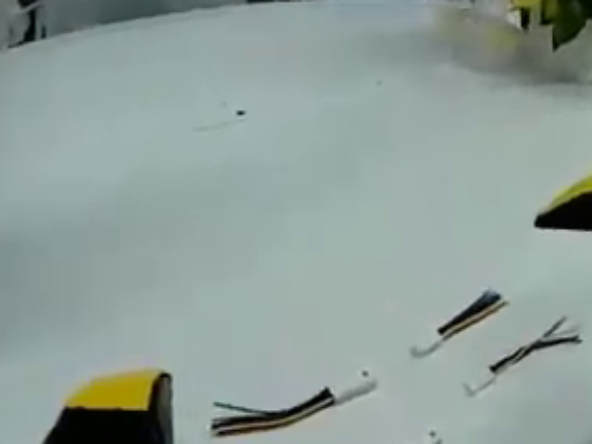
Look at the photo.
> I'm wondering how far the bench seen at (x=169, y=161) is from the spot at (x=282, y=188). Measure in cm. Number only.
12.0
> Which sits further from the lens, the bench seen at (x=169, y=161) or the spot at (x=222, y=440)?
bench seen at (x=169, y=161)
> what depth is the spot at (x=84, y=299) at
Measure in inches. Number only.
10.9
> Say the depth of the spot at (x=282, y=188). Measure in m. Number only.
0.378
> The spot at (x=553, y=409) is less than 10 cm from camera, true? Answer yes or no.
no
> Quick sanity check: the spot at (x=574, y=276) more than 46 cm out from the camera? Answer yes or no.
no
